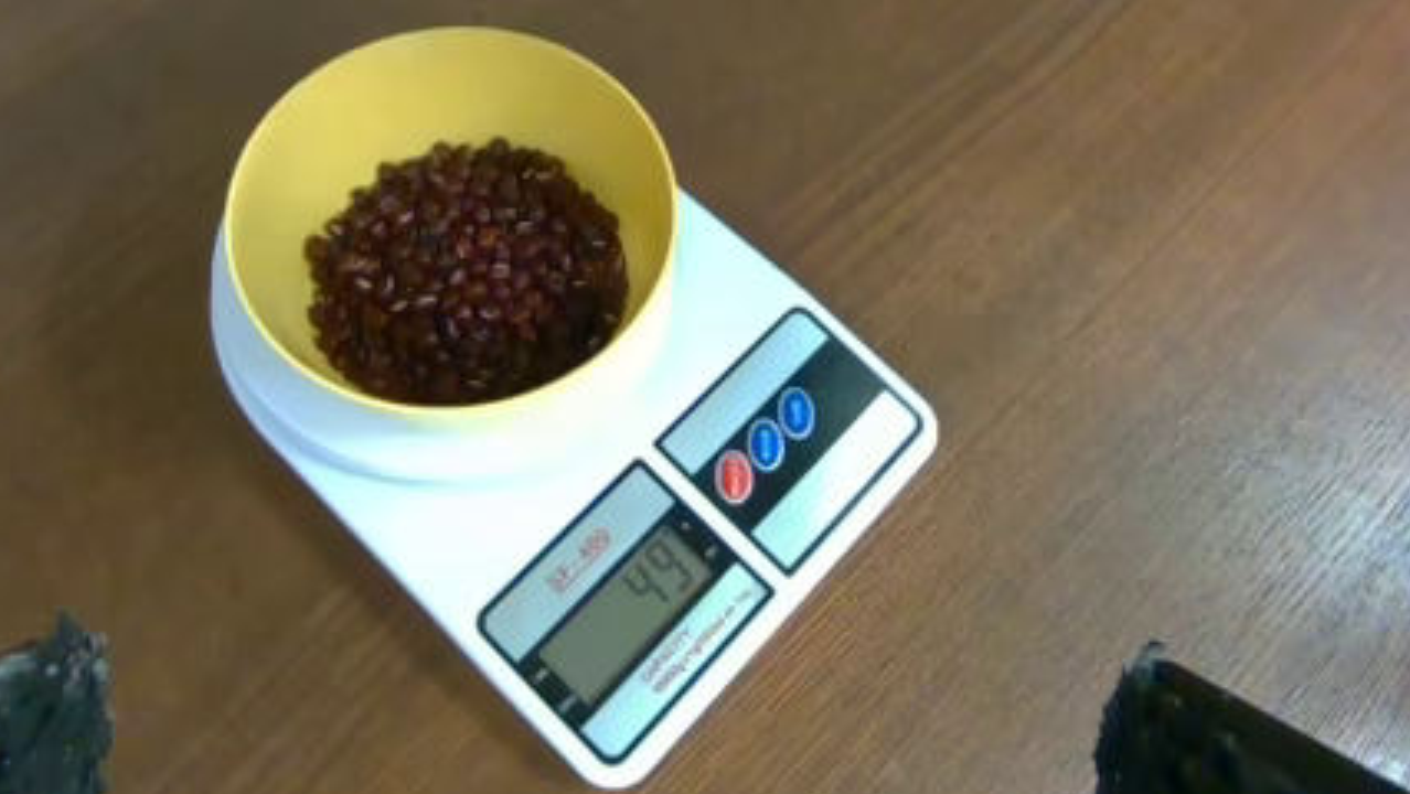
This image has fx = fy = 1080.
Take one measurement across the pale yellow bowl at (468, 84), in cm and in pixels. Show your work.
Actual size: about 12.0 cm
Opposite edges: (226, 229), (673, 229)
Size in pixels = 673 - 226 = 447 px
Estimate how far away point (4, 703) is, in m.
0.081
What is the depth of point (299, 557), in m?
0.327
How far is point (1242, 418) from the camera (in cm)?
35.6
